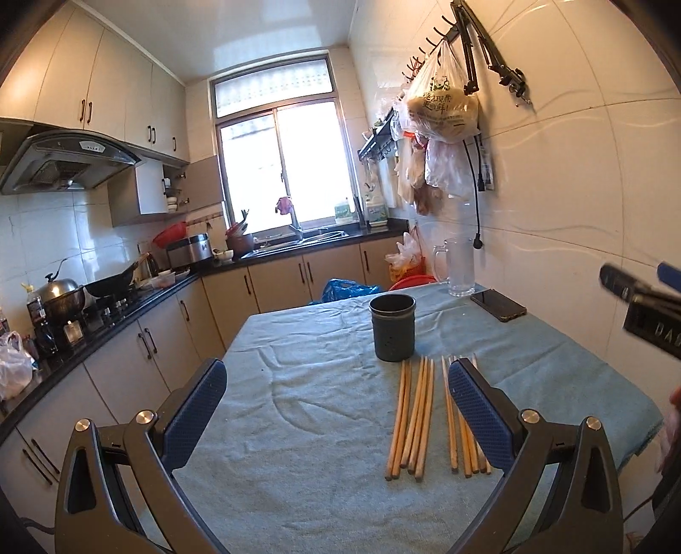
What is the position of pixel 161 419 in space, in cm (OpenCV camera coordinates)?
(-5.7, 4.4, 6.2)

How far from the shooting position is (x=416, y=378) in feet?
1.277

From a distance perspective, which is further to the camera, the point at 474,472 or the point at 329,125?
the point at 329,125

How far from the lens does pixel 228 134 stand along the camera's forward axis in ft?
6.466

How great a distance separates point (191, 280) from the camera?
4.814 feet

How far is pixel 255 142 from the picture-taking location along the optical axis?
2017 millimetres

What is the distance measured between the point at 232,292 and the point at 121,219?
971 millimetres

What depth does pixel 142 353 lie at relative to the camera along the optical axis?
879 millimetres

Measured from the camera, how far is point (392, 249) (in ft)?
5.494

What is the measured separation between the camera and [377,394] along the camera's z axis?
37.0cm

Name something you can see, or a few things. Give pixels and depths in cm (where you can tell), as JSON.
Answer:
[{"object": "phone", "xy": [498, 304], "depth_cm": 54.5}, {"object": "blue-green tablecloth", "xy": [298, 409], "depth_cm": 35.8}, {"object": "clear jug", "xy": [459, 268]}, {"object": "dark round holder cup", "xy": [393, 327], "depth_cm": 42.3}, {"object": "stove", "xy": [108, 301]}]

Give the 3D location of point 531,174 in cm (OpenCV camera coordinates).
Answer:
(50.5, -28.6, 50.1)

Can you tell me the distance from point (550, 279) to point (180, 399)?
0.762 meters

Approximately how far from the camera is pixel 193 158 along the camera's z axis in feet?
6.109

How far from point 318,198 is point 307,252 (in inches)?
29.26

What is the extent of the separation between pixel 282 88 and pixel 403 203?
64.29 inches

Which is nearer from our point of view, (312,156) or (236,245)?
(236,245)
